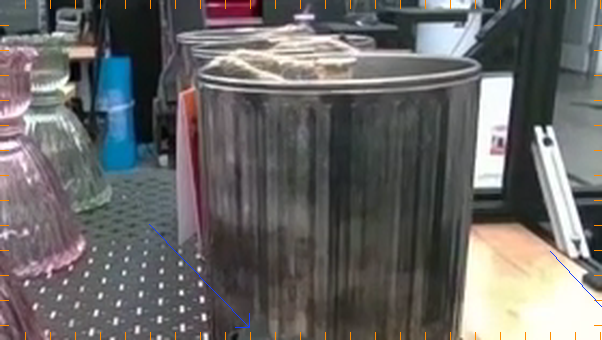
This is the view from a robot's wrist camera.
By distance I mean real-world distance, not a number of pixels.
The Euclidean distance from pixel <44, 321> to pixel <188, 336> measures 5.5 cm.
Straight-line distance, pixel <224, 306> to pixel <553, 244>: 63.2 cm.
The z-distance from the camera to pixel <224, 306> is 18.5 cm.
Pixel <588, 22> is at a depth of 486.2 cm.
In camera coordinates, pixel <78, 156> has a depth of 37.4 cm.
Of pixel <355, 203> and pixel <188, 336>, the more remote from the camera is pixel <188, 336>.
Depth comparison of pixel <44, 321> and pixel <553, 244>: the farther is pixel <553, 244>.
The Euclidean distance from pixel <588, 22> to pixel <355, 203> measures 512.0 cm.
